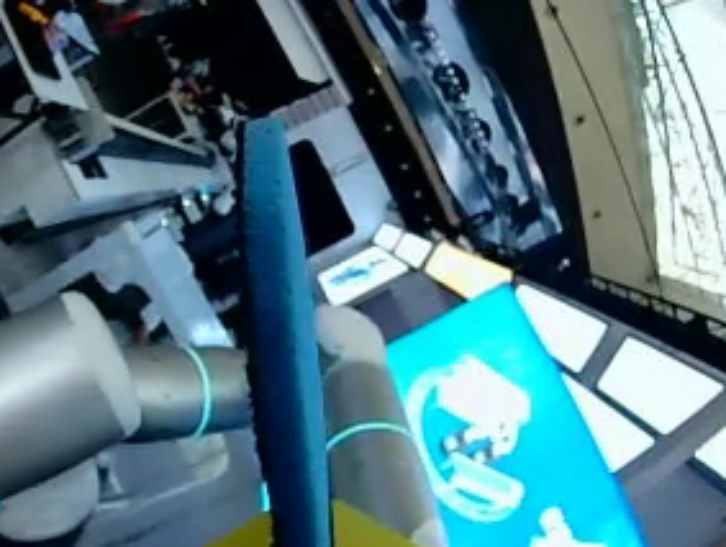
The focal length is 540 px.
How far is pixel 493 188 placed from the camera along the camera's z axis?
21.939 ft

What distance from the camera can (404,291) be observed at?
6.612m

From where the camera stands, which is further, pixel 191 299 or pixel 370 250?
pixel 370 250

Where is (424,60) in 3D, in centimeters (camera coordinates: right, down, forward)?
(80.2, -267.4, 644.7)

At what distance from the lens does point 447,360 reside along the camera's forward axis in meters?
1.629

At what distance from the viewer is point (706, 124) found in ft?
14.939

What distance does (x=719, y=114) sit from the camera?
4533mm

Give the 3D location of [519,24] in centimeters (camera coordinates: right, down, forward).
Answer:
(188.0, -293.2, 576.0)

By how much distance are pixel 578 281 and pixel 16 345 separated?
7.048 meters

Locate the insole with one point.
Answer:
[280,312]

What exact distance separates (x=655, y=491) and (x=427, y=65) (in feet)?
18.189

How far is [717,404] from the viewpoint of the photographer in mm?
1739

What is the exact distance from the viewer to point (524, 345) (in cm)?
160.7

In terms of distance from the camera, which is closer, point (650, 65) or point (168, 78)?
point (650, 65)

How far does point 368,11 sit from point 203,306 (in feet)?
17.047

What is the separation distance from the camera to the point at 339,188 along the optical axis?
7105 millimetres

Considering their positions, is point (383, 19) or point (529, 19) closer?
point (529, 19)

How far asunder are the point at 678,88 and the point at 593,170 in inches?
59.04
